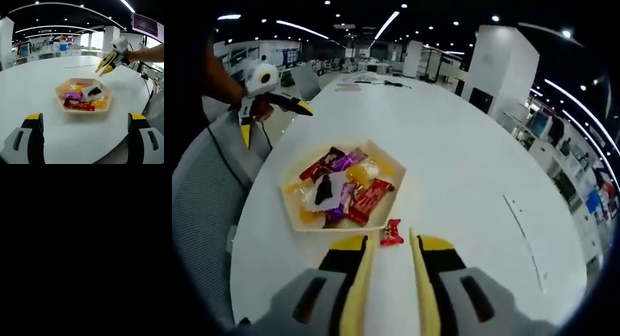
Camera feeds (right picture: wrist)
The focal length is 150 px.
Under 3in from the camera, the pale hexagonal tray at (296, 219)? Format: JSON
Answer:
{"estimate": false}
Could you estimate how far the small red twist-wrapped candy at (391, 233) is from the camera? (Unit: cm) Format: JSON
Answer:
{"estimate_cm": 19}
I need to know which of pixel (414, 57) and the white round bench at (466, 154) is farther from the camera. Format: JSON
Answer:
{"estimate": "pixel (414, 57)"}
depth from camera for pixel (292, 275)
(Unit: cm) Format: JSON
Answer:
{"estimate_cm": 12}
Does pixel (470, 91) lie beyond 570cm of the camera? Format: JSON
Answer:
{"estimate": false}
